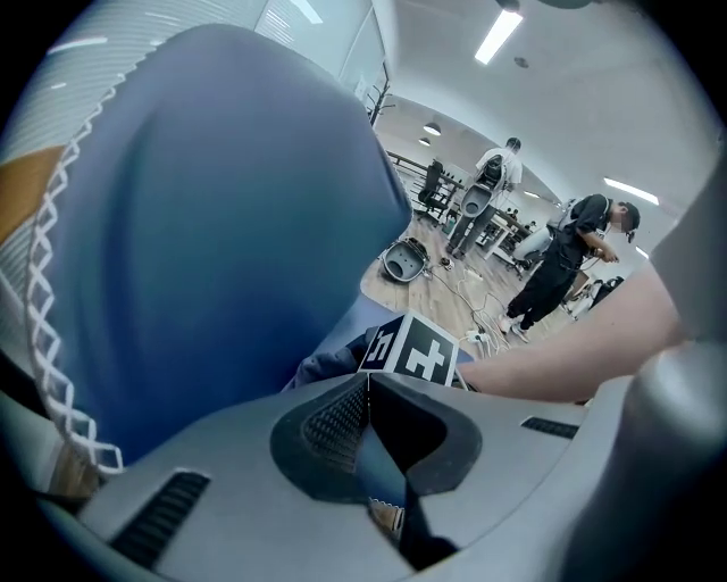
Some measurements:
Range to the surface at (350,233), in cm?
Approx. 23.7 cm
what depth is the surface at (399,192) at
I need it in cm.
Approx. 30.1 cm
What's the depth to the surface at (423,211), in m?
Approx. 3.299 m
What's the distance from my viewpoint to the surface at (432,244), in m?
Approx. 2.274 m
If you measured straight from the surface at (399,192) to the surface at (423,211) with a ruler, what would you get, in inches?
Approx. 138.8 in
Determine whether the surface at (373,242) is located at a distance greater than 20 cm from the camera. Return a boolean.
True
